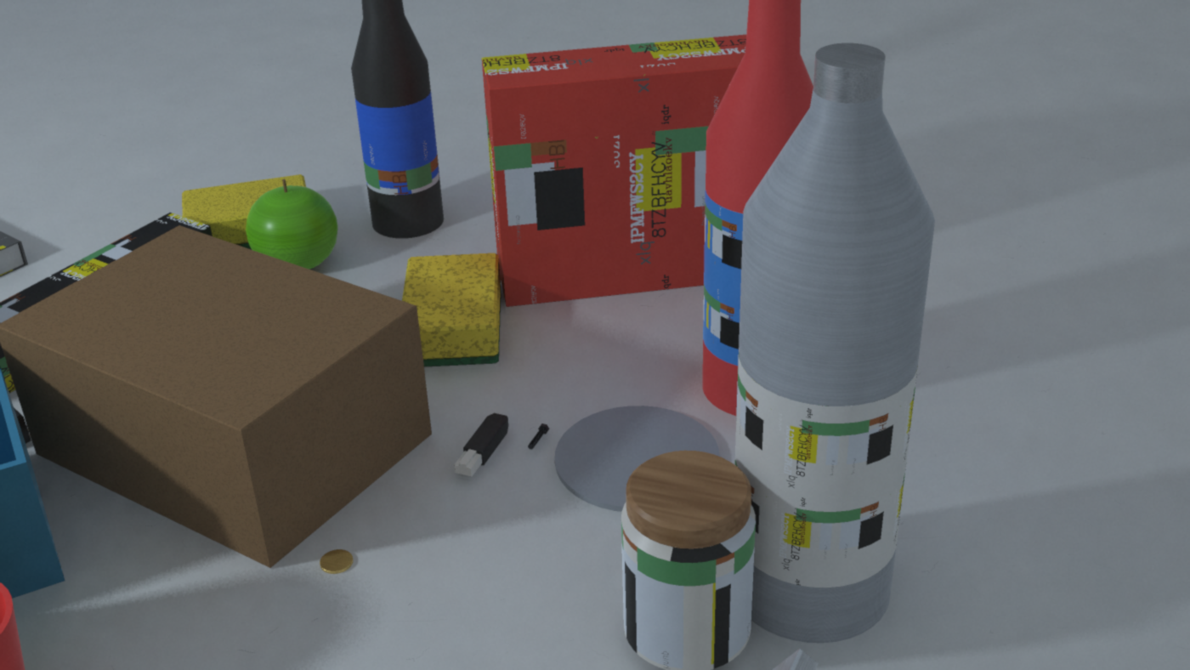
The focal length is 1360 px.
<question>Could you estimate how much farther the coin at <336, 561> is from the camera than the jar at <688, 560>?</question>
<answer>Approx. 0.125m.</answer>
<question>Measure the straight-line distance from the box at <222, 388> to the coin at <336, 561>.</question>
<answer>Approx. 0.119m.</answer>
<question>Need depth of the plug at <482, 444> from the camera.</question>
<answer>Approx. 0.855m.</answer>
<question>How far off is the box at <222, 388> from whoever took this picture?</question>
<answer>Approx. 0.762m.</answer>
